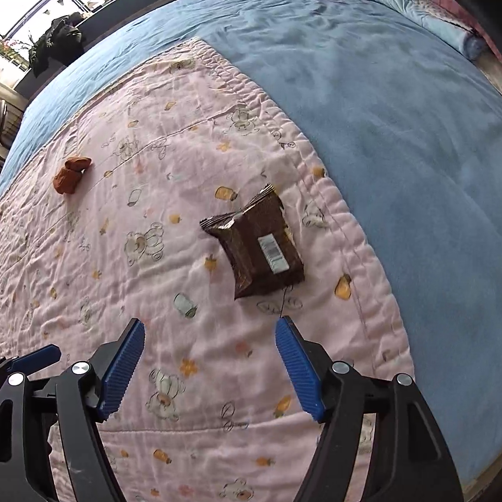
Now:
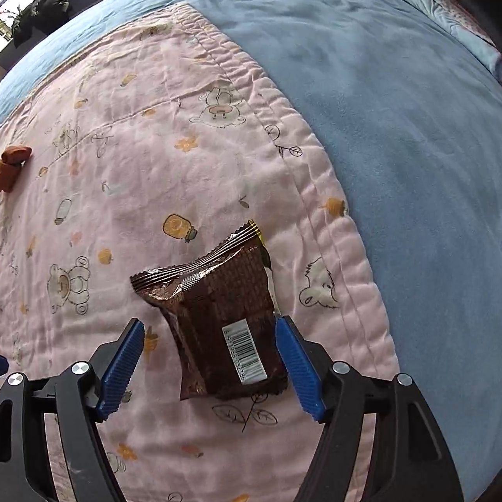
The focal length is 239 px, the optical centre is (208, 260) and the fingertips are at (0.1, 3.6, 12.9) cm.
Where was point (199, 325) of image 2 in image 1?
[245, 239]
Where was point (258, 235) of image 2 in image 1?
[274, 190]
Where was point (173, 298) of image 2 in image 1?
[229, 226]
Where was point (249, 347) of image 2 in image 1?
[275, 250]
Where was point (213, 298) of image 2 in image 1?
[251, 223]
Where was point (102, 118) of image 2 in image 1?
[156, 134]
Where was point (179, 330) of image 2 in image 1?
[232, 248]
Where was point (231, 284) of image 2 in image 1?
[261, 216]
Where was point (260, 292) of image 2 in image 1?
[279, 219]
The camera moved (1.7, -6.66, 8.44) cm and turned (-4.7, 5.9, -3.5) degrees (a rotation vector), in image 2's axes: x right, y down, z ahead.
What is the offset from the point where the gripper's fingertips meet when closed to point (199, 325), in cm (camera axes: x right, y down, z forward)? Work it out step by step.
Match in image 1: (245, 239)
Lens distortion: small
With the camera's turn undone = (245, 239) rotated by (4.7, -5.9, 3.5) degrees = (222, 221)
Parallax in y = 221 − 325 = -104 px
Pixels from centre = 221 − 260 = -39 px
Depth = (focal length × move down − pixels from centre × move ahead) / parallax = (239 × (-6.66) − (-39) × 8.44) / (-104) = (-1591.74 − (-329.16)) / (-104) = -1262.58 / (-104) = 12.1 cm
Right of the camera = (x − centre x) × depth / focal length = (199 − 208) × 12.1 / 239 = -0.5 cm
Down from the camera = (y − centre y) × depth / focal length = (325 − 260) × 12.1 / 239 = 3.3 cm
From the fingertips = (right, down, depth) − fingertips = (-0.5, 3.3, 12.1) − (0.1, 3.6, 12.9) = (-0.6, -0.3, -0.8) cm
Between the fingers? yes
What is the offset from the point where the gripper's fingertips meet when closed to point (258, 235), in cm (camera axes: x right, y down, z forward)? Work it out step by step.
Match in image 1: (274, 190)
Lens distortion: too large to triangulate
Depth ≈ 12.7 cm
Right of the camera = (x − centre x) × depth / focal length = (258 − 208) × 12.7 / 239 = 2.7 cm
Down from the camera = (y − centre y) × depth / focal length = (235 − 260) × 12.7 / 239 = -1.3 cm
From the fingertips = (right, down, depth) − fingertips = (2.7, -1.3, 12.7) − (0.1, 3.6, 12.9) = (2.6, -4.9, -0.2) cm
Between the fingers? no
